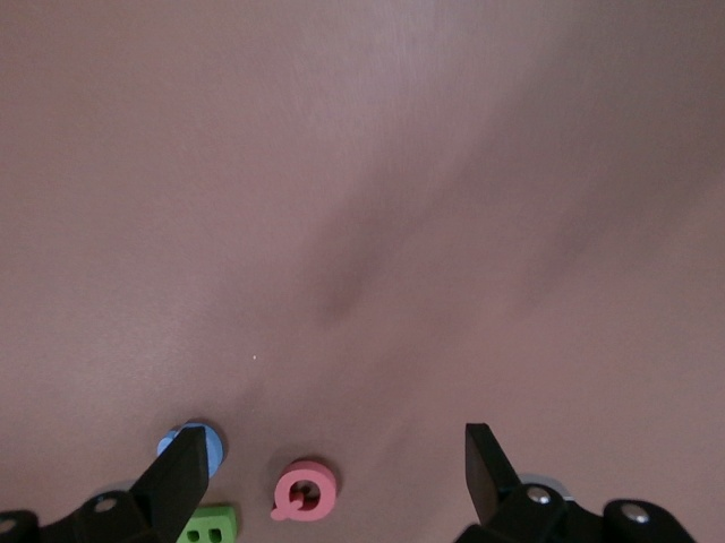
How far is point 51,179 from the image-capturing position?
0.206 meters

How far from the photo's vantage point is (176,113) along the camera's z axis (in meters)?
0.202

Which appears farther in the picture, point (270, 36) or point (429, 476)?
point (429, 476)

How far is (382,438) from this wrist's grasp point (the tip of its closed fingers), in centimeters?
7.9

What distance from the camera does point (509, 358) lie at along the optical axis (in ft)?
0.747

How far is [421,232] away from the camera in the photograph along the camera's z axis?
0.214 meters

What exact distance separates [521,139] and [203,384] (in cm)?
20.0

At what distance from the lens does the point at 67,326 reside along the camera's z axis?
8.67 inches

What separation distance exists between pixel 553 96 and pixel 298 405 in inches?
7.79

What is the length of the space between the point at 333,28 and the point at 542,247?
0.468 feet

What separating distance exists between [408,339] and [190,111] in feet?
0.498

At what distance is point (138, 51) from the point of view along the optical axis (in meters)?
0.197

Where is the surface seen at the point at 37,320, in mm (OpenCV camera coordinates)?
(-165, 24, 219)

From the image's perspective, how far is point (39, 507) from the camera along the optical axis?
0.239 m

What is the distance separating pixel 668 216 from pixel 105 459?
0.319m

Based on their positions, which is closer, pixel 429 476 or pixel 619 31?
pixel 619 31

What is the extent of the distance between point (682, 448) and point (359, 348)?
0.188 meters

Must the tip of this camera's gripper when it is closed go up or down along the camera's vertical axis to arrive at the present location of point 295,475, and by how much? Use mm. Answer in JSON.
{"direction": "down", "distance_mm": 48}

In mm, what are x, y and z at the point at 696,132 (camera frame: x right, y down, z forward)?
(159, -67, 208)

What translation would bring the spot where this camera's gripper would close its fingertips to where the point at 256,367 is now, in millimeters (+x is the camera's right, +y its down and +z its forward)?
(-45, -11, 62)

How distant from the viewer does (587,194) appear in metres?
0.212

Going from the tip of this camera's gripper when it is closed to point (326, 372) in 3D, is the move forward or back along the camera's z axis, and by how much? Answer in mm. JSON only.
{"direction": "forward", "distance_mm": 63}

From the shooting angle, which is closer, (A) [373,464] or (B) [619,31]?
(B) [619,31]

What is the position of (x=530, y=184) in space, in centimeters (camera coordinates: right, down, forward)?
(8.0, -4.3, 21.1)

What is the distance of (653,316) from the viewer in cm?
22.5
